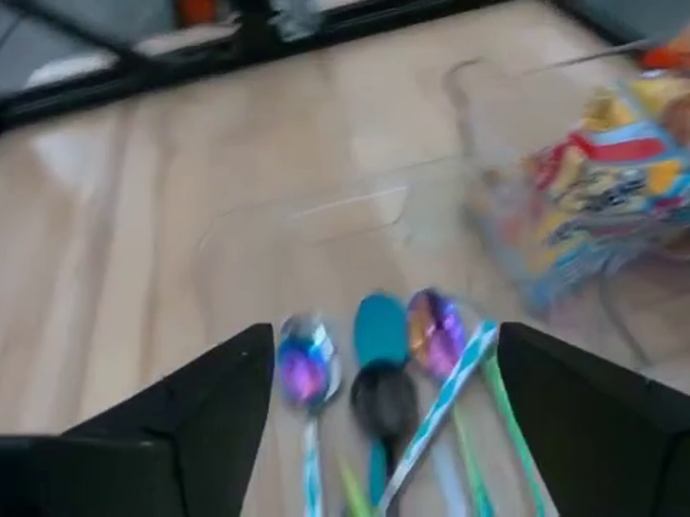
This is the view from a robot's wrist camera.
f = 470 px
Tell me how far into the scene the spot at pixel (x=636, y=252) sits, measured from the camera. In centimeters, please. 30.6 cm
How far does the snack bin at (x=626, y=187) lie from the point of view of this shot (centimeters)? 26.9 cm
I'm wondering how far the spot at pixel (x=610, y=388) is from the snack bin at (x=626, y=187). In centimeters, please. 24.0 cm
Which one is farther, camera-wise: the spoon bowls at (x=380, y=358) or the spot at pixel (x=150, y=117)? the spot at pixel (x=150, y=117)
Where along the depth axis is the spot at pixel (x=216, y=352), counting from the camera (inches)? 3.4 in
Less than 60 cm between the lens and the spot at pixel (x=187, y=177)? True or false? true
